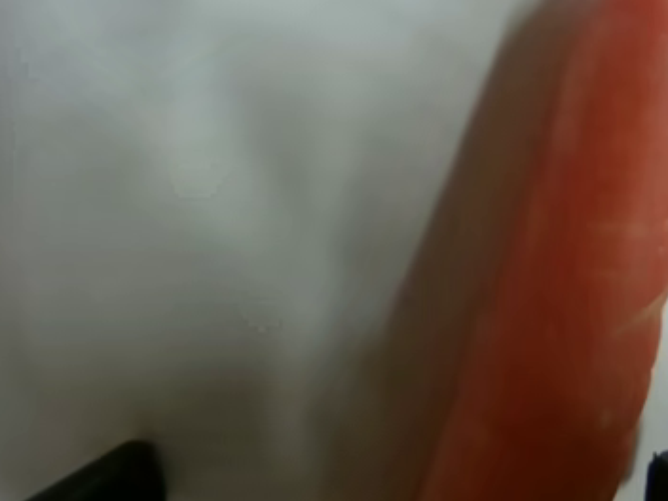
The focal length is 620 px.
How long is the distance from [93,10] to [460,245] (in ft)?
0.17

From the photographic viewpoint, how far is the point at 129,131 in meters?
0.08

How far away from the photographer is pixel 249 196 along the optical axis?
8.4 cm

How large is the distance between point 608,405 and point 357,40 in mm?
56

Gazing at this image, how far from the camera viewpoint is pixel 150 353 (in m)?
0.09

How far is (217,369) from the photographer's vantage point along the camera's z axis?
9.5 cm

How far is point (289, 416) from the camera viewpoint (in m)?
0.10

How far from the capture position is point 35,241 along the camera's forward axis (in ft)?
0.29

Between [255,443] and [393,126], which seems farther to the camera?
[255,443]

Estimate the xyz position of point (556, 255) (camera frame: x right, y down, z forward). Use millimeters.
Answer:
(28, 1, 74)

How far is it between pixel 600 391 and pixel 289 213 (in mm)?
47

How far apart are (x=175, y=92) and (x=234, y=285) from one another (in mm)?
27

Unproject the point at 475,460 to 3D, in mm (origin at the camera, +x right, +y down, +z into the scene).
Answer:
(19, 28, 81)

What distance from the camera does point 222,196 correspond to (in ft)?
0.28

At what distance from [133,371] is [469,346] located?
1.97 inches

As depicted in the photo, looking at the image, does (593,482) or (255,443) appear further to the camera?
(255,443)

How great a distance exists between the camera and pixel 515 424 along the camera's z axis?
0.08 m

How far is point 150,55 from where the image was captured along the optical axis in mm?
78

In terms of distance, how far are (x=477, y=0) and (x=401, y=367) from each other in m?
0.05

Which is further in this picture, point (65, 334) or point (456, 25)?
point (65, 334)

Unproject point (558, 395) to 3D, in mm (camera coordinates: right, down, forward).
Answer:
(29, 18, 76)
